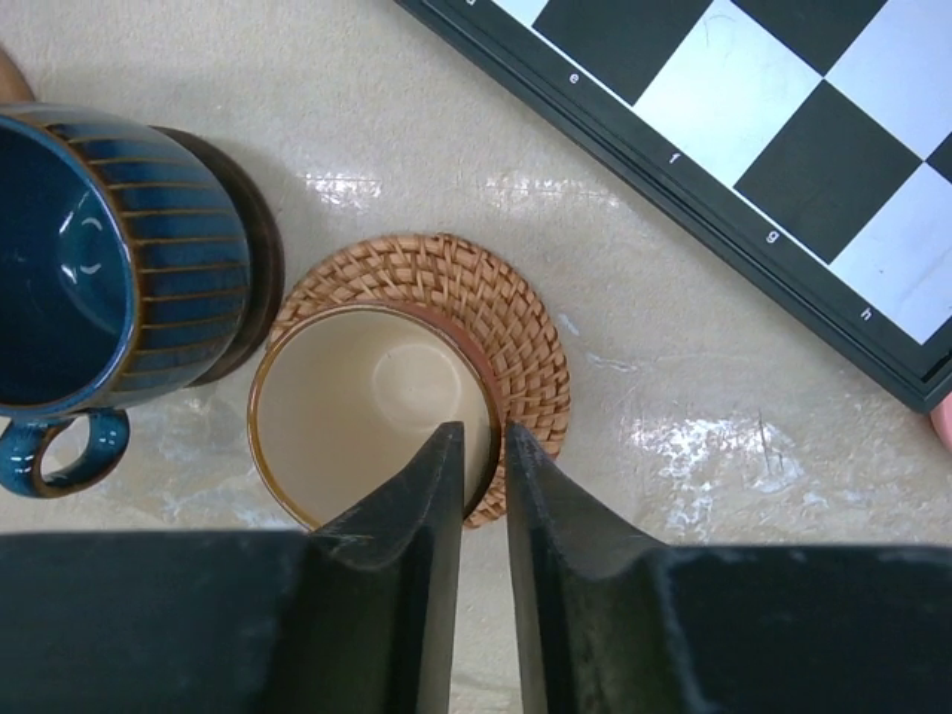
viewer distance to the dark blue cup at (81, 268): 194 mm
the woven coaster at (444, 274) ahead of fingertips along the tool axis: 63 mm
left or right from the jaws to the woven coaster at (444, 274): left
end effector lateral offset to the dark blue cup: left: 135 mm
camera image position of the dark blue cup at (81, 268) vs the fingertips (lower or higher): higher
